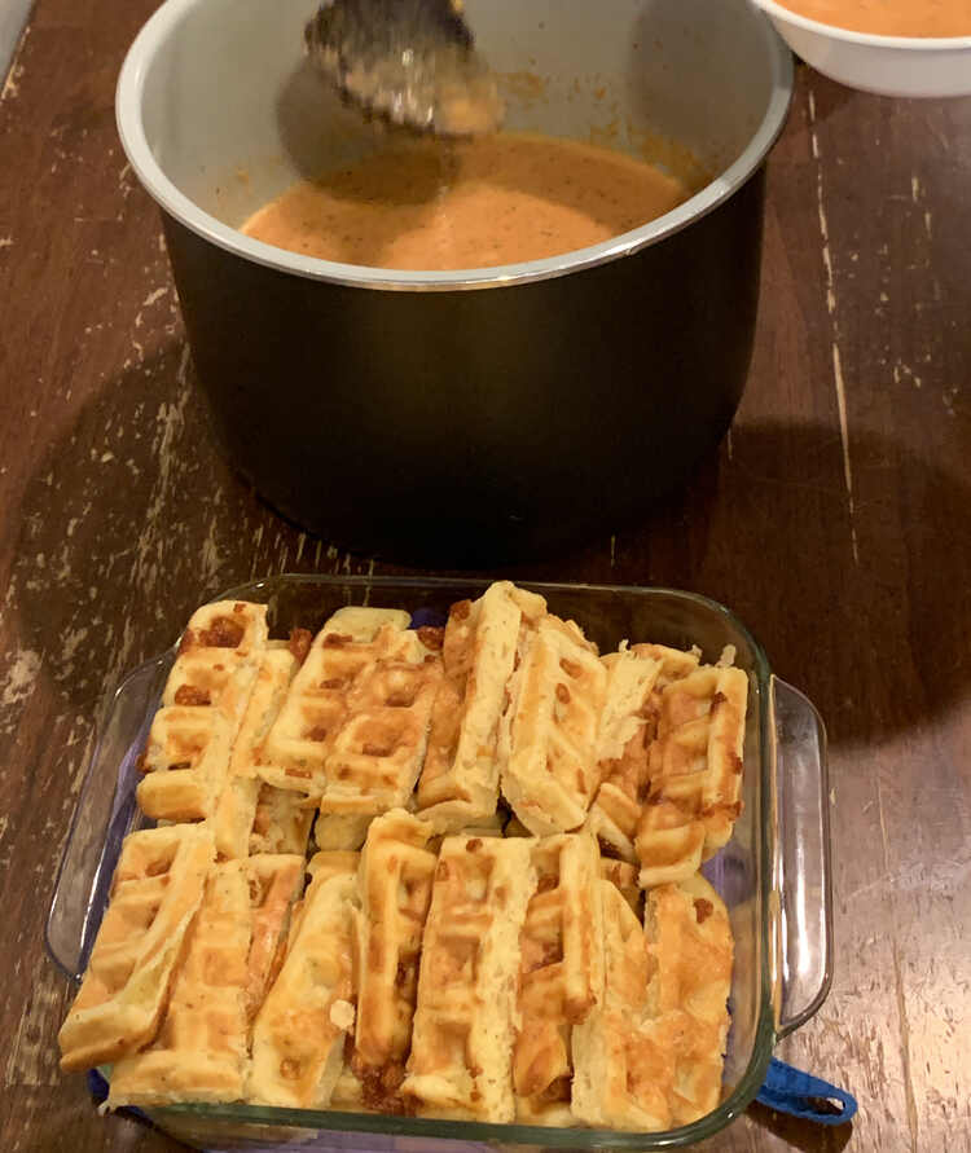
Q1. How far are the glass dish handle near (802, 858) and the soup in pot near (468, 202) from each other? Report lengths in inches.
A1. 11.9in

Q2. Could you check which is nearer to the camera, the soup in pot near (468, 202) or the glass dish handle near (802, 858)?
A2. The glass dish handle

Q3. Which object lies further away from the lens, the surface at (80, 597) or the surface at (203, 713)?
A3. The surface at (80, 597)

Q4. From the camera, how far is the surface at (640, 611)? Report lengths in inches.
A4. 26.1in

